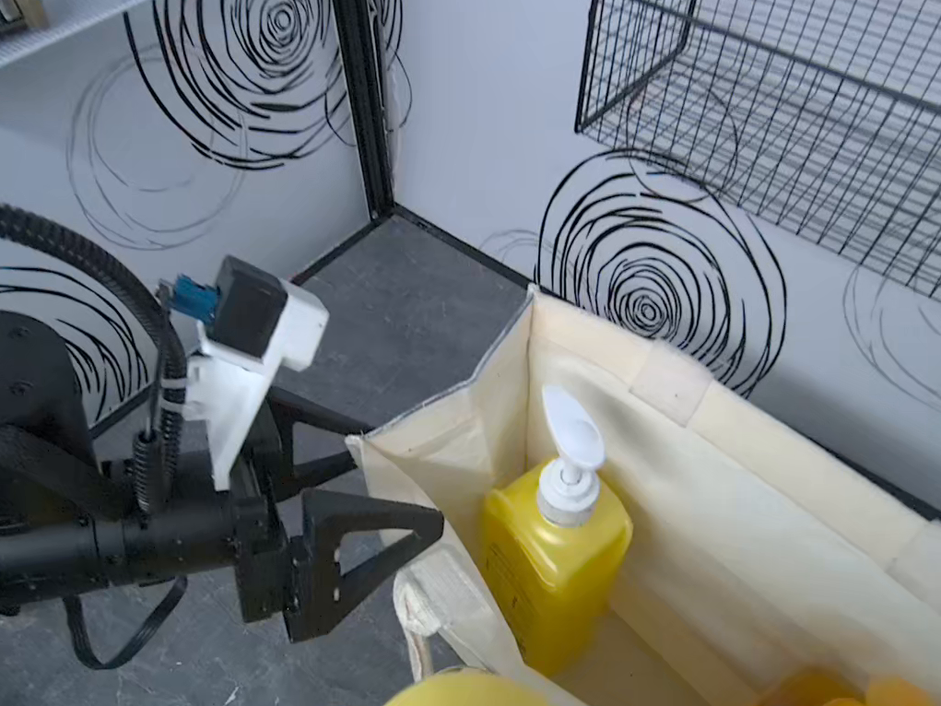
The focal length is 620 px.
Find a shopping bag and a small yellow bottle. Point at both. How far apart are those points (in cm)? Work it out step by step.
Shopping bag: pixel (783, 571), depth ≈ 35.0 cm
Small yellow bottle: pixel (556, 533), depth ≈ 36.1 cm
Offset in the image plane ≈ 12.9 cm
Depth offset = 36.1 − 35.0 = 1.1 cm
Distance = √(offset in the image plane² + depth offset²) = √(12.9² + 1.1²) = 12.9 cm
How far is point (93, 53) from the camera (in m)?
0.571
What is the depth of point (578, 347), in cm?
38.3
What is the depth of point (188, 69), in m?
0.641
